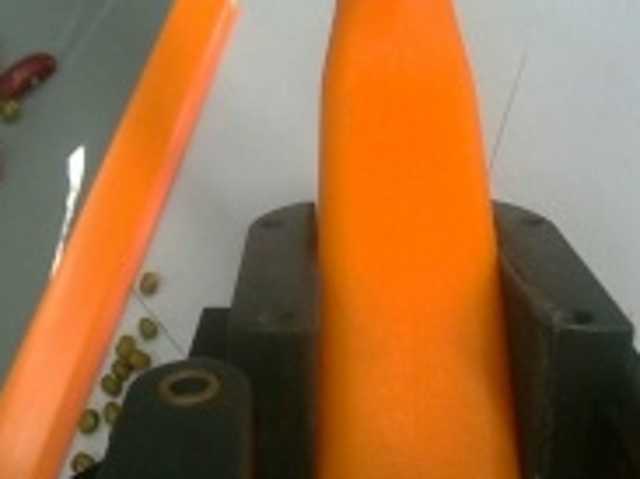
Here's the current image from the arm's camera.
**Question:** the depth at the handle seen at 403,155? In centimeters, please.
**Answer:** Its depth is about 9.5 centimeters.

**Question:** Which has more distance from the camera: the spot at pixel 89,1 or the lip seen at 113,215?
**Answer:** That would be the spot at pixel 89,1.

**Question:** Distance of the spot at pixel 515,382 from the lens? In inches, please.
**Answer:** 3.3 inches from the camera.

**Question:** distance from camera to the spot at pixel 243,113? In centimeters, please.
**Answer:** Estimated at 20.4 centimeters.

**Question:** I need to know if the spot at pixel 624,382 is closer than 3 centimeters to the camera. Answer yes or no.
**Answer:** No.

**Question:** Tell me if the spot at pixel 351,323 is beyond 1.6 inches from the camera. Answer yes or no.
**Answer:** Yes.

